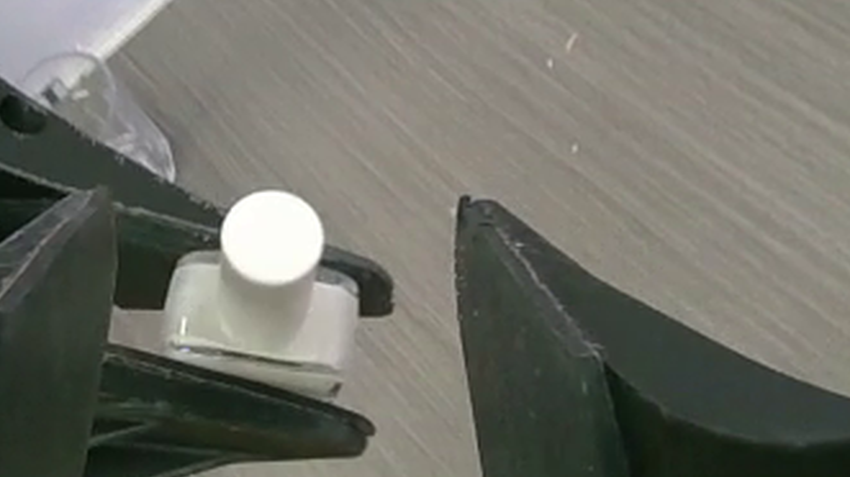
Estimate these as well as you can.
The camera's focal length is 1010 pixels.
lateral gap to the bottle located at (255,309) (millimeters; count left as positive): 4
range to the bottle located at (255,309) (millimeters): 159
